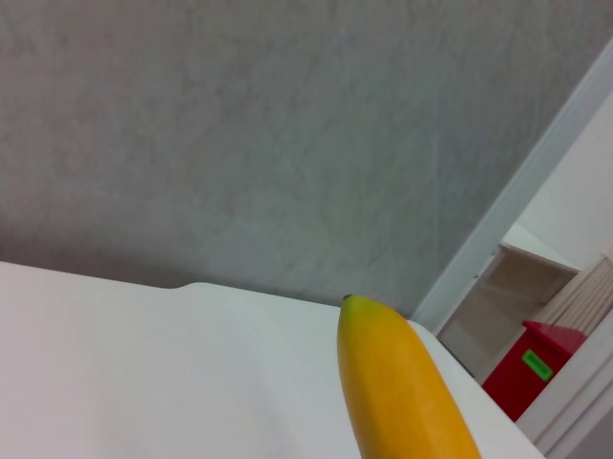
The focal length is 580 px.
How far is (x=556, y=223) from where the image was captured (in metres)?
1.867

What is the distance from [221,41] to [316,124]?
12.3 cm

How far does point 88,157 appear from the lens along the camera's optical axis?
0.458 metres

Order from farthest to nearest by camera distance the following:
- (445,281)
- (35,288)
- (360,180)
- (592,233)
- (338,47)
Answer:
1. (592,233)
2. (445,281)
3. (360,180)
4. (338,47)
5. (35,288)

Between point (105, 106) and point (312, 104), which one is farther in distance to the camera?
point (312, 104)

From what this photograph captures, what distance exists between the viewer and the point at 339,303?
2.286 feet

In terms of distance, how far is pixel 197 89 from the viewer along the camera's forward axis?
471 millimetres

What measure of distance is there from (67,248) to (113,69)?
0.157 m

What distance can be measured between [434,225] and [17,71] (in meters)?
0.467

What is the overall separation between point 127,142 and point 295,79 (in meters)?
0.151

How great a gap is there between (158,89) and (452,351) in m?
1.681

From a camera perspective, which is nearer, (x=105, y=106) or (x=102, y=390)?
(x=102, y=390)

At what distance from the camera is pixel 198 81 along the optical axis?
0.468 m

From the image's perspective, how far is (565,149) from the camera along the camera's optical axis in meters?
0.715

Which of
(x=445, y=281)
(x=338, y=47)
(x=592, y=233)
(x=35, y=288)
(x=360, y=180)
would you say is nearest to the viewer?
(x=35, y=288)

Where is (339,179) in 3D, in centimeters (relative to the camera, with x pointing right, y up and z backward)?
(4.0, 5.3, -58.8)

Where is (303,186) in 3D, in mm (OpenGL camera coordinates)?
(3, 45, -574)

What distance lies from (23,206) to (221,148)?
16.4cm

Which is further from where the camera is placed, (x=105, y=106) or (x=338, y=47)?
(x=338, y=47)

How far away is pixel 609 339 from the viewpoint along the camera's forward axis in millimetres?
1229

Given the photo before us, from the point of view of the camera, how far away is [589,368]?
1250mm

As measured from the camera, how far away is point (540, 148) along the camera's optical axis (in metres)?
0.696

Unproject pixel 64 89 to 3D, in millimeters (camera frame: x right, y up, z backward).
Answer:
(-169, 103, -423)
